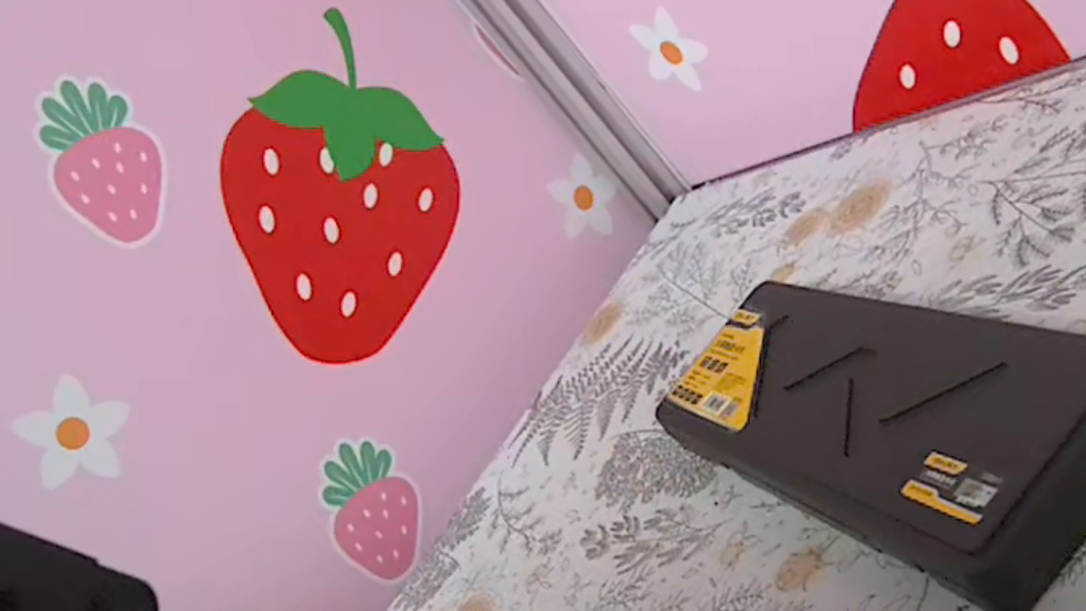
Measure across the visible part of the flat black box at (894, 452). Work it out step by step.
Physical size ≈ 9.3 cm
Edge pixels: (850, 536), (969, 314)
Size in the image = sqrt((969 - 850)^2 + (536 - 314)^2) = 252 px
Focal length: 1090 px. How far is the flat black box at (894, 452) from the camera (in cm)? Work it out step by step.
Distance = focal length * physical size / size in the image = 1090 * 9.3 / 252 = 40.2 cm
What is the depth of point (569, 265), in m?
0.847
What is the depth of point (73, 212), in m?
0.669
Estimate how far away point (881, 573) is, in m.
0.391
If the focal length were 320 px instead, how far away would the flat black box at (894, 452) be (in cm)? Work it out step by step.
Distance = focal length * physical size / size in the image = 320 * 9.3 / 252 = 11.8 cm
